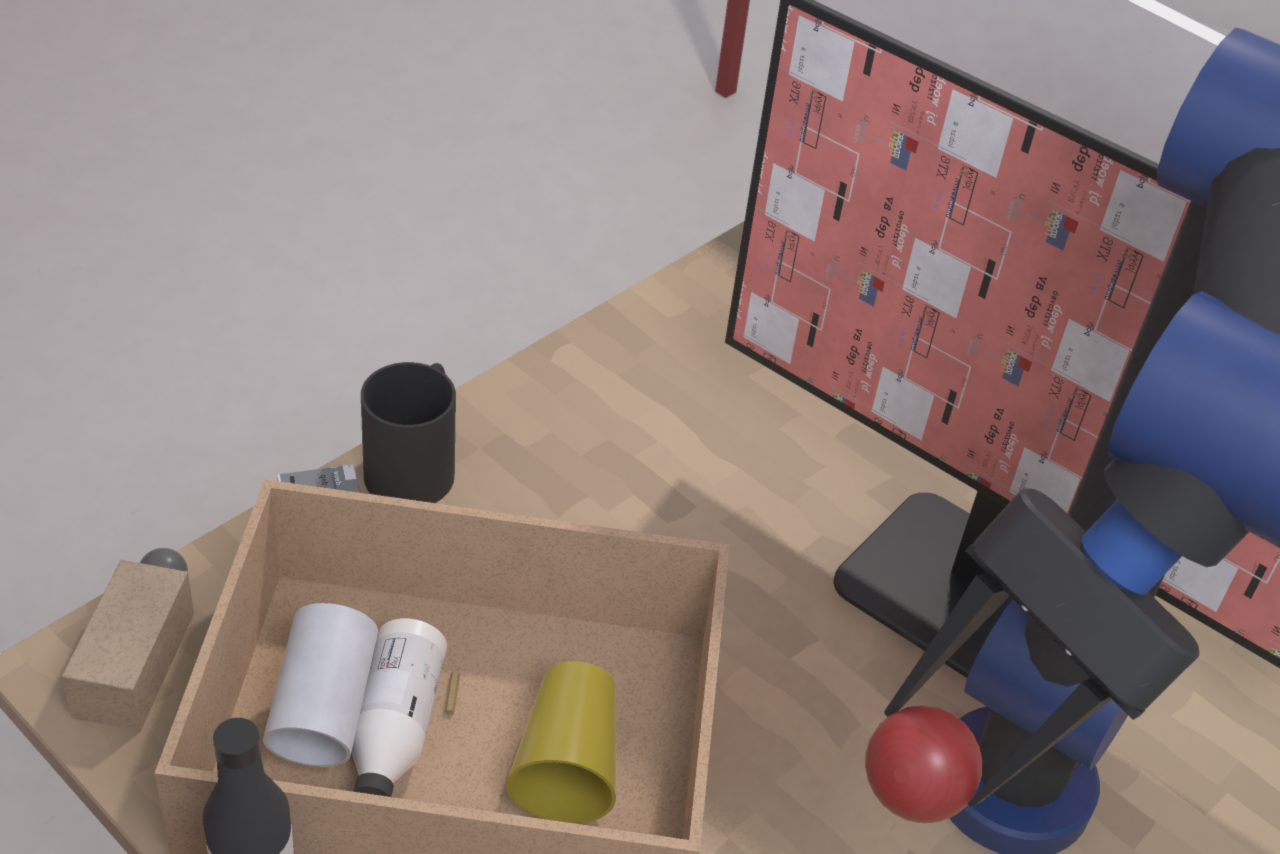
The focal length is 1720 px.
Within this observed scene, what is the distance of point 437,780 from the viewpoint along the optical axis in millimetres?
1405

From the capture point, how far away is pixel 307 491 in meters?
1.460

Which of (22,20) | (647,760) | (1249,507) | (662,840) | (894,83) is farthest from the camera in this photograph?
(22,20)

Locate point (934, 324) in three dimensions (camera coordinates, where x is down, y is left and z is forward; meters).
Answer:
(-0.086, -0.247, 1.445)

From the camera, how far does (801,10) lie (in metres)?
1.362

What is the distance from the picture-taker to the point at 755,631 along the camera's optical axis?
1.548m

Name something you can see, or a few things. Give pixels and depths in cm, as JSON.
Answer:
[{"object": "bottle", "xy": [397, 703], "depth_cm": 138.4}, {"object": "box", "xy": [128, 645], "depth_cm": 140.7}]

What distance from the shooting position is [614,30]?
12.225ft

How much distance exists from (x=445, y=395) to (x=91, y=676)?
1.353ft

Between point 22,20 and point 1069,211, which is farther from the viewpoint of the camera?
point 22,20

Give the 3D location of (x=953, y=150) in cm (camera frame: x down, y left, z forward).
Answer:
(-21.5, -24.4, 133.8)

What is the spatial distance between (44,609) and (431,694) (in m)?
1.274

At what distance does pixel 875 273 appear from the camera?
1.457 meters

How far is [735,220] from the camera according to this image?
3.284 metres

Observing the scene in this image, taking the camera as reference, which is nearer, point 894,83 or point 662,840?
point 662,840

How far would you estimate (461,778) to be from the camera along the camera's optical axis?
1.408 meters

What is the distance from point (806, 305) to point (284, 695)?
563mm

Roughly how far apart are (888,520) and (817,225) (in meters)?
0.327
